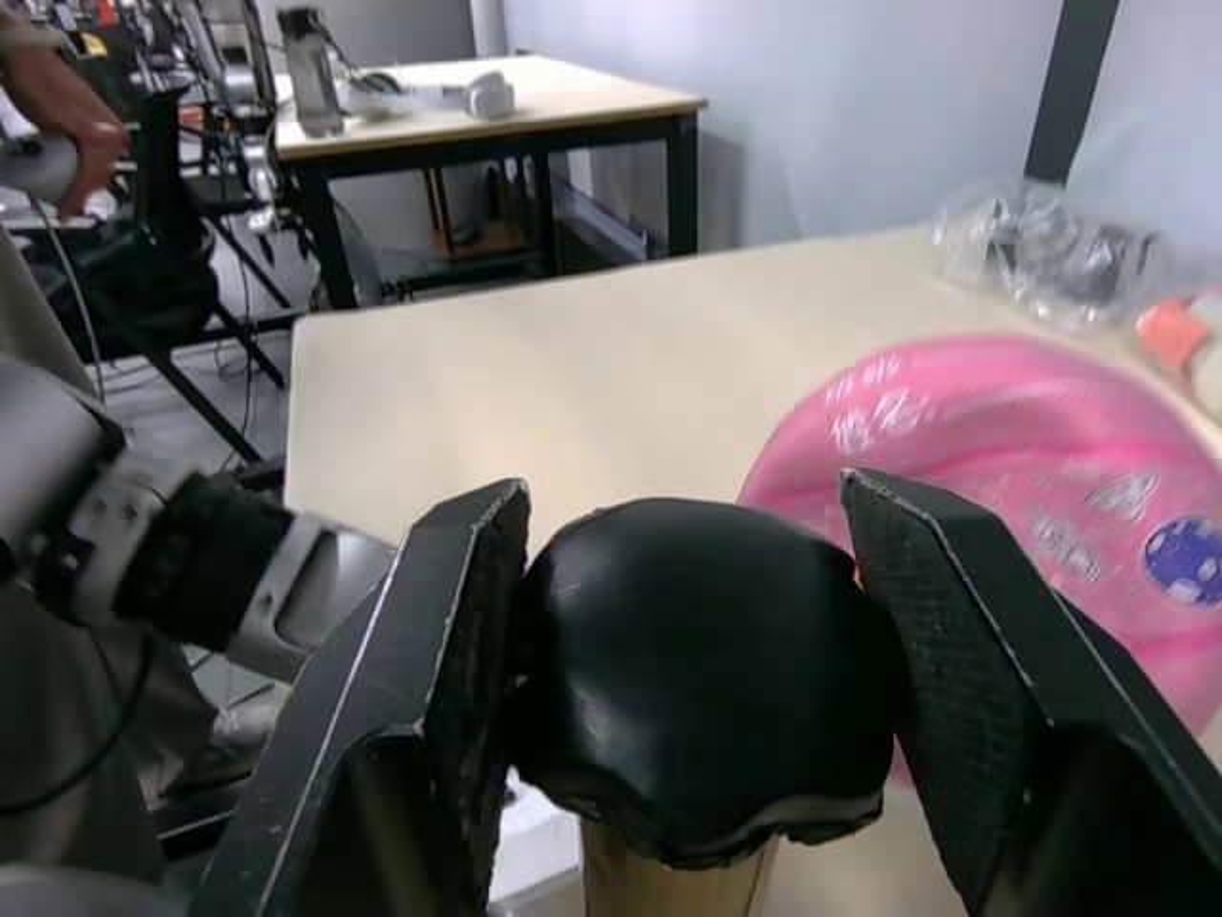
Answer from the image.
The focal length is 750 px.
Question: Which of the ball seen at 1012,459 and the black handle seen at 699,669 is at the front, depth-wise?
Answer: the black handle

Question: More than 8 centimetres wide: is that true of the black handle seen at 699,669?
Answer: no

